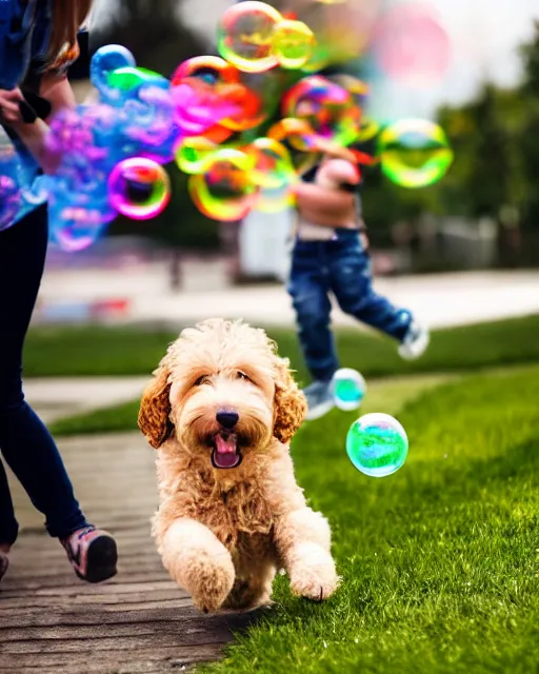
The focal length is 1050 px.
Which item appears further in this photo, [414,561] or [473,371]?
[473,371]

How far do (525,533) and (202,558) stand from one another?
4.38ft

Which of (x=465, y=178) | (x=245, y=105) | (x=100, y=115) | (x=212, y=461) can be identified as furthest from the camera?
(x=465, y=178)

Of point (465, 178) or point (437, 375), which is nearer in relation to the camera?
point (437, 375)

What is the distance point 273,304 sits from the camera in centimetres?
2044

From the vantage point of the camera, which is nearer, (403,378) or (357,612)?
(357,612)

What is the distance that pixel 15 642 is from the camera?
341 cm

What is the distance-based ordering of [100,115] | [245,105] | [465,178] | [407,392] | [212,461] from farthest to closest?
[465,178]
[407,392]
[245,105]
[100,115]
[212,461]

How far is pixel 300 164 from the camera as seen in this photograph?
21.3ft

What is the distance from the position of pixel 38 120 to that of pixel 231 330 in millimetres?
1061

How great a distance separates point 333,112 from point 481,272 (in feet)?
85.6

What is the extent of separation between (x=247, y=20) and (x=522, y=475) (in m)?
3.05

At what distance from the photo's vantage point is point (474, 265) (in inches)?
1358

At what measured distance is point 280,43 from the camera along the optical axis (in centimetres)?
618

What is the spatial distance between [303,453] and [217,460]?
3195mm

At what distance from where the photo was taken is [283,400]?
3.40m

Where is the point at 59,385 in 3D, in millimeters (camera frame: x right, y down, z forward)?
(-2094, 488, 10445)

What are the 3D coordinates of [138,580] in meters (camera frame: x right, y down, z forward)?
(-0.51, 0.95, 4.09)

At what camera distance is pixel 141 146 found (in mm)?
6156

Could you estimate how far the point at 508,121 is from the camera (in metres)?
37.6

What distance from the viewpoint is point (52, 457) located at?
12.9 ft

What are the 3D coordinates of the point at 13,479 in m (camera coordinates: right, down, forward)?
(-1.54, 0.86, 6.31)

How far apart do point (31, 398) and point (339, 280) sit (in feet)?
13.8
